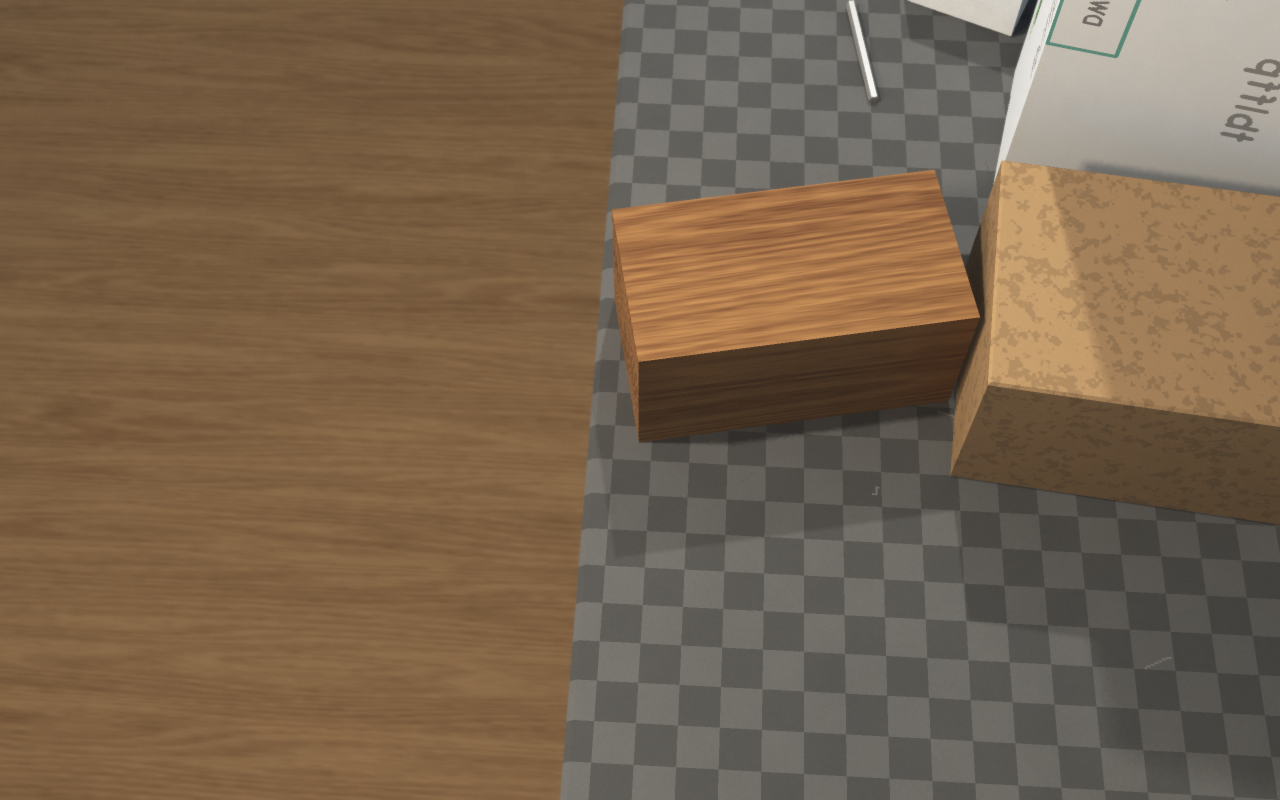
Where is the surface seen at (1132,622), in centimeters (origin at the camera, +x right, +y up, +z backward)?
(14.1, -6.4, -42.3)

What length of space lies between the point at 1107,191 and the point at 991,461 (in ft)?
0.28

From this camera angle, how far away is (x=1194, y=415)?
0.39 meters

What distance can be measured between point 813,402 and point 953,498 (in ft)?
0.17

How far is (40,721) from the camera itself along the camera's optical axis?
1339 mm

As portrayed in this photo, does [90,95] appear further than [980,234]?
Yes

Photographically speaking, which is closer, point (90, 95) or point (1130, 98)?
point (1130, 98)

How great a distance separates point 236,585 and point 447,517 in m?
0.21

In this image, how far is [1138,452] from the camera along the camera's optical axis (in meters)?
0.41

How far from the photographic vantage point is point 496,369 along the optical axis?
1.52 meters

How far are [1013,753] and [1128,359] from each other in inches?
4.40

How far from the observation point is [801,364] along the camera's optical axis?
0.42 metres

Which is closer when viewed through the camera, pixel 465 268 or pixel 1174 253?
pixel 1174 253

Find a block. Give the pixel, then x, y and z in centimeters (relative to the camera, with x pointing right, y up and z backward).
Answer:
[790,304], at (4.2, 2.7, -41.7)

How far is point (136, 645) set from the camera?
1.37 meters

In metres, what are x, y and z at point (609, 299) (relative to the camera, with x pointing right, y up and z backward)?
(-0.010, 0.032, -0.476)

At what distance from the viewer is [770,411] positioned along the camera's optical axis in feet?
1.46

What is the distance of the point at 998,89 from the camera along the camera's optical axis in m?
0.52
